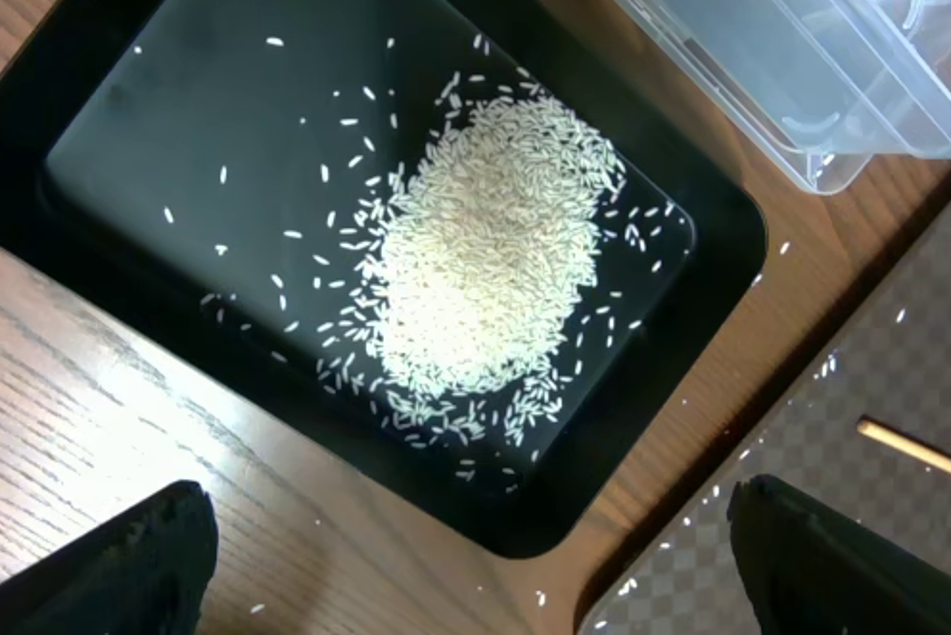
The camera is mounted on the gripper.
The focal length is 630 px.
For the black tray @ (146,94) to be centred across the width of the image, it must move to the right.
For the black tray @ (146,94) to get to the thin wooden chopstick @ (882,434), it must be dragged across the image to the right.
In image terms, the vertical direction the black tray @ (146,94) must move to reach the thin wooden chopstick @ (882,434) is down.
